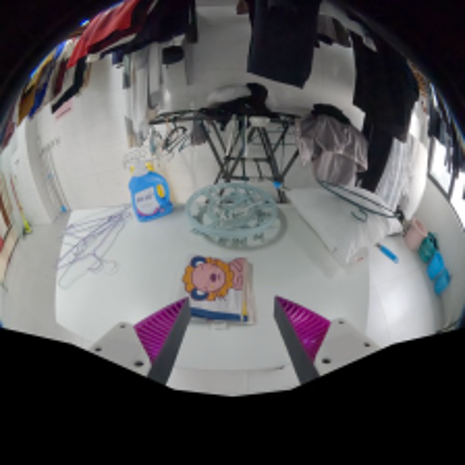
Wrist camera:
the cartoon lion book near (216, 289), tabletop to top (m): 0.02
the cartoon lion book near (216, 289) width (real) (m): 0.16
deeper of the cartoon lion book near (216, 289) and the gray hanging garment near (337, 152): gray hanging garment
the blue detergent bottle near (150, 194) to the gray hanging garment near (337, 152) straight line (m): 1.09
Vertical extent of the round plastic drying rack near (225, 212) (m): 0.07
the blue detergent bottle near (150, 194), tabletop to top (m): 0.20
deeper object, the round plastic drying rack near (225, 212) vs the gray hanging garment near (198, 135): gray hanging garment
